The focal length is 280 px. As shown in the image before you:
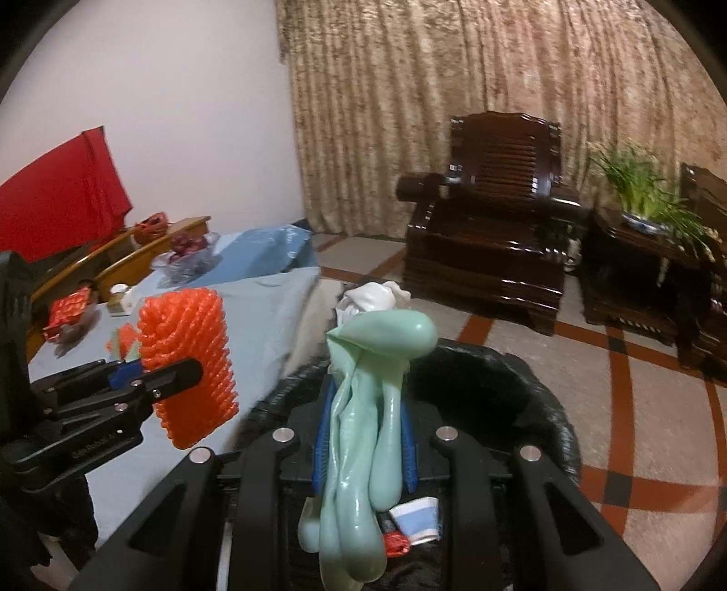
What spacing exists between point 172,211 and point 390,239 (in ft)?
5.68

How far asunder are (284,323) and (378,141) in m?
2.00

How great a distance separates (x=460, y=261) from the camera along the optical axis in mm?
1165

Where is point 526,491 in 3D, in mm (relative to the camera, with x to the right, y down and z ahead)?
(41, 46, 51)

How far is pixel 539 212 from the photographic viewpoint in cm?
126.1

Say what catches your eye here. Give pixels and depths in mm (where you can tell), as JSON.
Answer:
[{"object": "pale green rubber glove", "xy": [368, 437], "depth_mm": 92}, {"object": "red scrap", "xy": [395, 543]}, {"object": "glass bowl", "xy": [188, 259]}, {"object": "knotted white rag", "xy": [375, 293], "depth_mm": 140}, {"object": "paper cup", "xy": [420, 521], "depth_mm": 61}, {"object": "tiled floor", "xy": [645, 409]}]

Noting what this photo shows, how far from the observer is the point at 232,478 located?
0.06 meters

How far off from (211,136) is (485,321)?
2.23 m

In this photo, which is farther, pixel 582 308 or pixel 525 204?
pixel 525 204

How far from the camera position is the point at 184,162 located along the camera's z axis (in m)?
1.49

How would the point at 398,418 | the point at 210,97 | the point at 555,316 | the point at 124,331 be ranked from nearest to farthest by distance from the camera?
the point at 398,418 < the point at 124,331 < the point at 555,316 < the point at 210,97

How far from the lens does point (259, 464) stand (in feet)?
0.21

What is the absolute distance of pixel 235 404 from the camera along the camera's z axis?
18.3 cm

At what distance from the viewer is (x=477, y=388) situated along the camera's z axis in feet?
0.99

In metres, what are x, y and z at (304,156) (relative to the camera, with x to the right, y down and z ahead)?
(-0.560, -1.448, 2.322)

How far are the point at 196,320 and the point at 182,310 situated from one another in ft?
0.04

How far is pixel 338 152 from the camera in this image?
2.10m

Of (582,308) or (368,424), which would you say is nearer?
(368,424)
